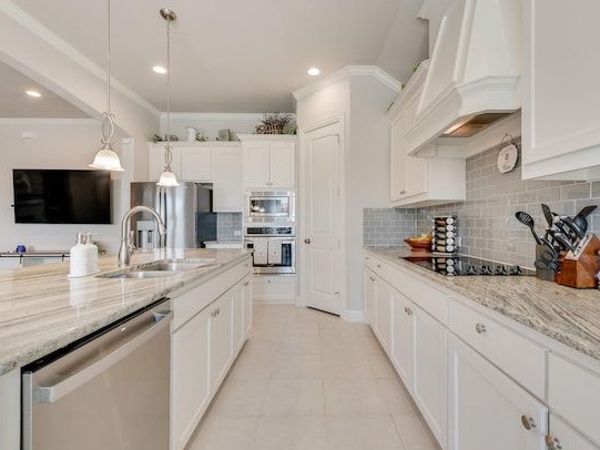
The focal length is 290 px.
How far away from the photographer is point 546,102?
993 mm

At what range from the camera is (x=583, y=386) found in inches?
24.4

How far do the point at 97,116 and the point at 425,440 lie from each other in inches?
176

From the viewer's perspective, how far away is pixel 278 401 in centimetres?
186

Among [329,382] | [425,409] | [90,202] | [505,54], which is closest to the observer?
[505,54]

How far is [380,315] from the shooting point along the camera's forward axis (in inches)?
96.4

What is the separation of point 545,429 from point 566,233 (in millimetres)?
860

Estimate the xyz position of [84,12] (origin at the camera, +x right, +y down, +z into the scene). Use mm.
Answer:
(-1810, -1800, 2559)

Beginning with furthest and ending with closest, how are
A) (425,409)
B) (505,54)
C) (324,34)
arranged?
(324,34)
(425,409)
(505,54)

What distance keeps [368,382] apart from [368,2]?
2.93 metres

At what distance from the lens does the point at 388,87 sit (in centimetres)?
336

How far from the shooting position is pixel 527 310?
828mm

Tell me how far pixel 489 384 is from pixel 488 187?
1443 mm

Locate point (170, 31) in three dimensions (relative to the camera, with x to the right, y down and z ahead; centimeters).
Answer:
(-120, -181, 278)

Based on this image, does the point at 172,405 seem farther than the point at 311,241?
No

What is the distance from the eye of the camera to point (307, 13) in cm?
248

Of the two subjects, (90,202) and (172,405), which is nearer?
(172,405)

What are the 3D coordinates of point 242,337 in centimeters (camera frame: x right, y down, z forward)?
(-47, 94, 247)

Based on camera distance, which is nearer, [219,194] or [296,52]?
[296,52]

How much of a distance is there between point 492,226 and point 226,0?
8.69 feet

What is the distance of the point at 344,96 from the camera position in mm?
3416

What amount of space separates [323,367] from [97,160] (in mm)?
2151

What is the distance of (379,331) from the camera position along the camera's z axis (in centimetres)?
247
